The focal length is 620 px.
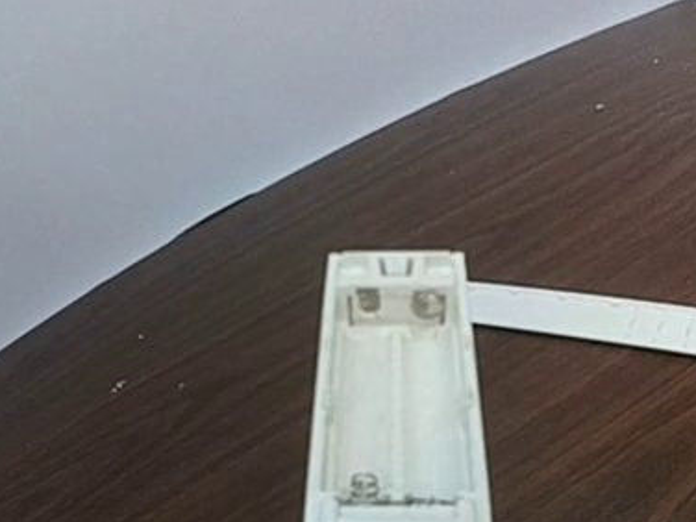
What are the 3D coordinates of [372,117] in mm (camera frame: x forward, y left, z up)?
(595, -23, 139)

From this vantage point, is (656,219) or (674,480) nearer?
(674,480)

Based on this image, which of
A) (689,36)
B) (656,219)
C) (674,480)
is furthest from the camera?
(689,36)

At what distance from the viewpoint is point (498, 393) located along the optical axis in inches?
10.25

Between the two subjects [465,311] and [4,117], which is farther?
[4,117]

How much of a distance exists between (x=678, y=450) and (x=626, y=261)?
12.3 cm

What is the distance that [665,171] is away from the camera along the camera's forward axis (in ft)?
1.174

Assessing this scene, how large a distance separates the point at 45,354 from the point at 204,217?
19.3cm

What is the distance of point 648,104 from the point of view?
1.450 feet

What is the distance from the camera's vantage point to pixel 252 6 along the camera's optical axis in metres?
0.519

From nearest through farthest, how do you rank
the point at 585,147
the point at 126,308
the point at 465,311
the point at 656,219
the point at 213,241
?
the point at 465,311, the point at 656,219, the point at 585,147, the point at 126,308, the point at 213,241

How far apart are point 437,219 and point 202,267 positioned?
7.34 inches

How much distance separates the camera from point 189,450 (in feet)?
0.988

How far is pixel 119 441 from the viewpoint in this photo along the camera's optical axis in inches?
12.96

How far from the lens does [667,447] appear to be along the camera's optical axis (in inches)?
8.06

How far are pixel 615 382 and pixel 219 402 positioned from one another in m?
0.203

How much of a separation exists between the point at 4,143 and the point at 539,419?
0.471 m

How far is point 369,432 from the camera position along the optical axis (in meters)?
0.106

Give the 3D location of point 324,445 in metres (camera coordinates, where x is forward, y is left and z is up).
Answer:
(0.101, 0.004, -0.031)

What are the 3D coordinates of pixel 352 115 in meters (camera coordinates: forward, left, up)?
(0.588, -0.003, 0.139)

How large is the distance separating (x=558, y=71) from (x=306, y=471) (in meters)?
0.461

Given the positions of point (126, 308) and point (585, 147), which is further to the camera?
point (126, 308)

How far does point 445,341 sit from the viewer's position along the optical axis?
4.74 inches
